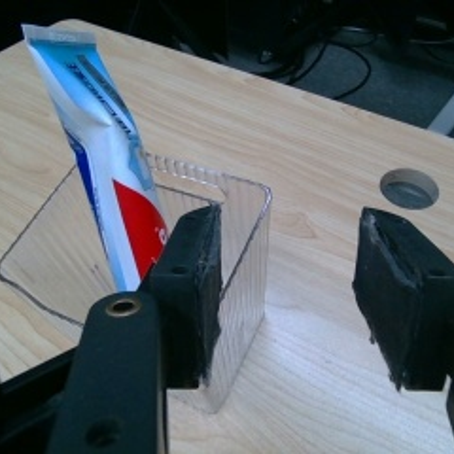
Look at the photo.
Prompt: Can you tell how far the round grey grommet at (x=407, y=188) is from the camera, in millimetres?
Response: 366 millimetres.

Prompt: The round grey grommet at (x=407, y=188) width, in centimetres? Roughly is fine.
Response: The round grey grommet at (x=407, y=188): about 5 centimetres.

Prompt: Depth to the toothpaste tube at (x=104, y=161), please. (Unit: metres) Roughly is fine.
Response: The camera is 0.20 metres from the toothpaste tube at (x=104, y=161).

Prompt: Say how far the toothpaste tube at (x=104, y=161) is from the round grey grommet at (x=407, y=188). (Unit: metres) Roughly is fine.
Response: Close to 0.27 metres.

